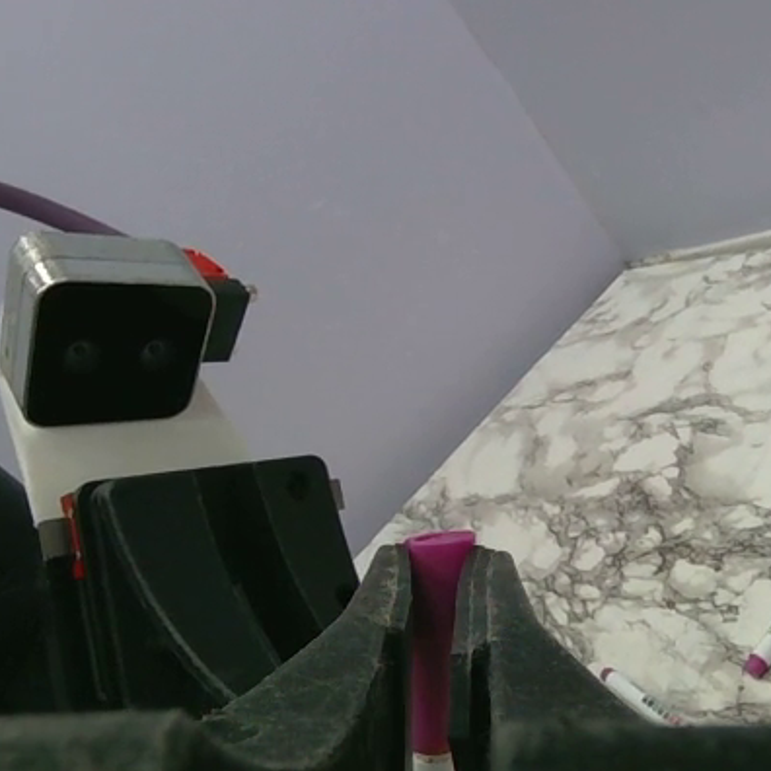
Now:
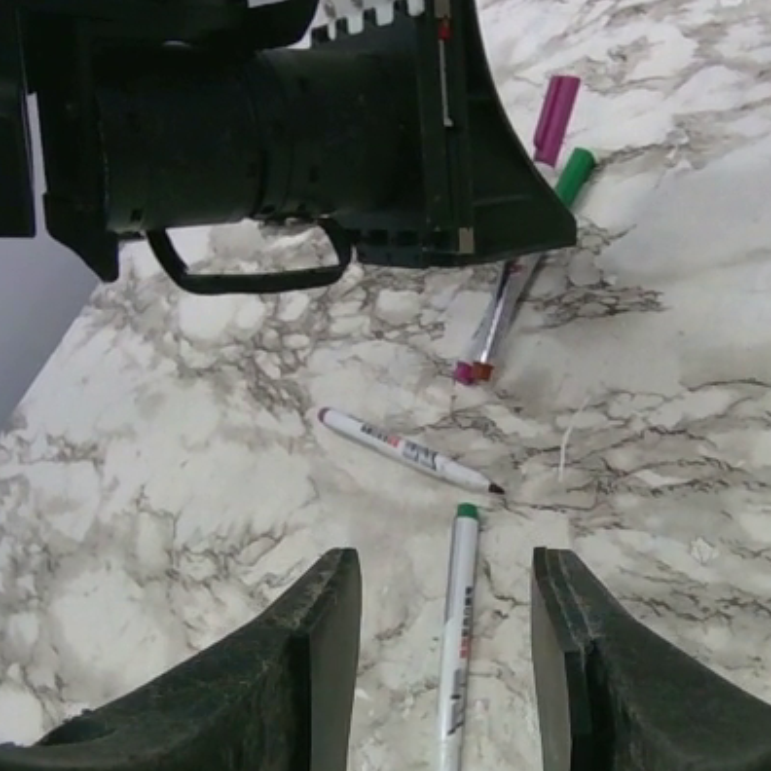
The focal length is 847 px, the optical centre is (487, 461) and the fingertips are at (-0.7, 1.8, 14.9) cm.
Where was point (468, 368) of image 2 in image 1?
[760, 662]
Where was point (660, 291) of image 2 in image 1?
out of view
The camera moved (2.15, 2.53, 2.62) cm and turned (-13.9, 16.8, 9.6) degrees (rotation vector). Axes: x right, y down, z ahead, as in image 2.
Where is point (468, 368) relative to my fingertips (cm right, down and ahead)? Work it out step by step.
In image 1: (760, 662)
Lens distortion: small
Without the rotation = (760, 662) rotated by (13.9, -16.8, -9.6) degrees = (510, 423)
Parallax in y = 423 - 368 = 55 px
Pixels from centre = 423 - 461 = -38 px
Depth = (focal length * move down - pixels from centre * move ahead) / parallax = (847 * 2.53 - (-38) * 2.62) / 55 = (2142.91 - (-99.56)) / 55 = 2242.47 / 55 = 40.8 cm
Right of the camera = (x - centre x) * depth / focal length = (468 - 487) * 40.8 / 847 = -0.9 cm
Down from the camera = (y - centre y) * depth / focal length = (368 - 461) * 40.8 / 847 = -4.5 cm
From the fingertips = (right, down, depth) - fingertips = (-0.9, -4.5, 40.8) - (-0.7, 1.8, 14.9) = (-0.2, -6.3, 25.9) cm
Between the fingers? no
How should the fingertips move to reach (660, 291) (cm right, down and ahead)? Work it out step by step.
In image 1: out of view, so can't triangulate
Estimated depth: about 37.0 cm
Right of the camera = (x - centre x) * depth / focal length = (660 - 487) * 37.0 / 847 = 7.6 cm
Down from the camera = (y - centre y) * depth / focal length = (291 - 461) * 37.0 / 847 = -7.4 cm
From the fingertips = (right, down, depth) - fingertips = (7.6, -7.4, 37.0) - (-0.7, 1.8, 14.9) = (8.3, -9.2, 22.1) cm
Between the fingers? no
